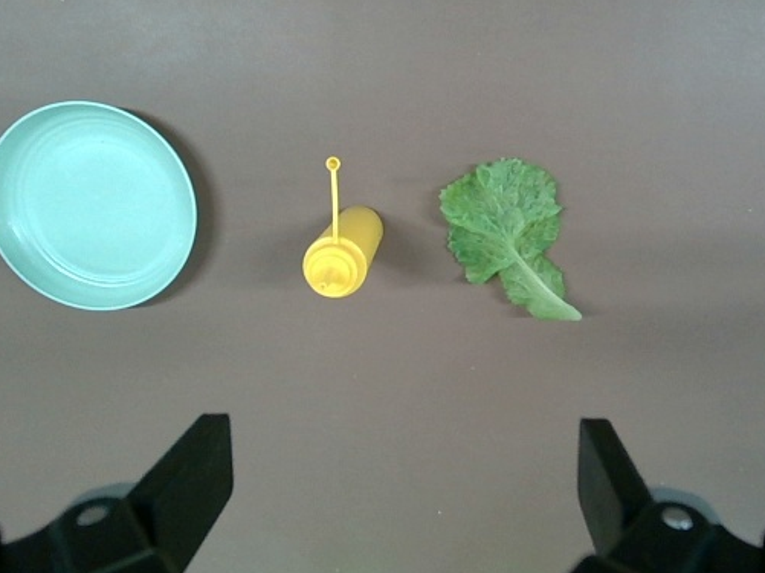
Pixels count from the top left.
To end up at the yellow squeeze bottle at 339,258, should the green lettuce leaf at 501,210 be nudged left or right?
left

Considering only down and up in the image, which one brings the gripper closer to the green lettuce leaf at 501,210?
up

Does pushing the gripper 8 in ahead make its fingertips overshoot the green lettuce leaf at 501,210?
No.

